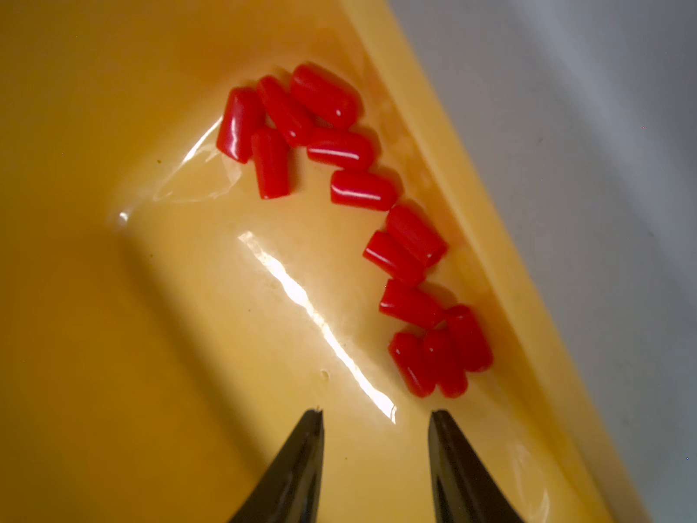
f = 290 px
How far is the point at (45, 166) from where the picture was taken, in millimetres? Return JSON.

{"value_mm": 106}

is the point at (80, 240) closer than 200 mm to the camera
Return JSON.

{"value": true}

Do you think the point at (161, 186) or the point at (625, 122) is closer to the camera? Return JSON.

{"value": "point at (625, 122)"}

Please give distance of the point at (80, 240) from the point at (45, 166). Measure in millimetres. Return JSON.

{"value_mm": 30}

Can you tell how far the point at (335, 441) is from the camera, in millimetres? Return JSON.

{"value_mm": 136}

